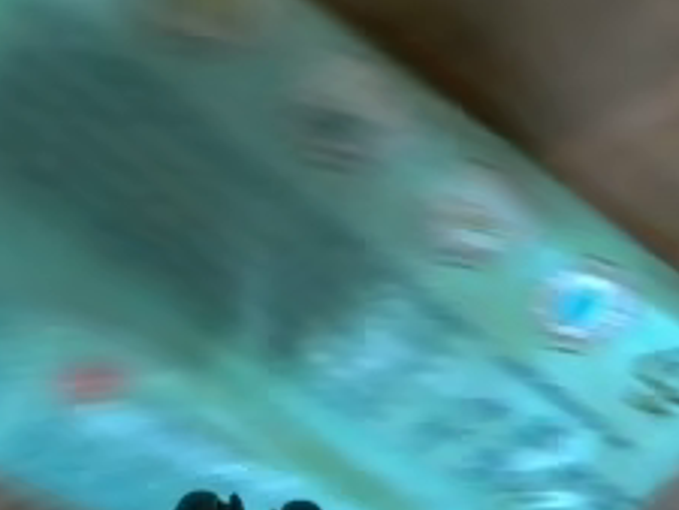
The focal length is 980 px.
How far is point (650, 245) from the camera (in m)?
0.14
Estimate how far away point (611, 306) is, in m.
0.13
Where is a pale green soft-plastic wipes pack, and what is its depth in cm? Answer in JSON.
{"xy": [104, 224], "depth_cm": 12.4}
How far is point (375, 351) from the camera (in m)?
0.13
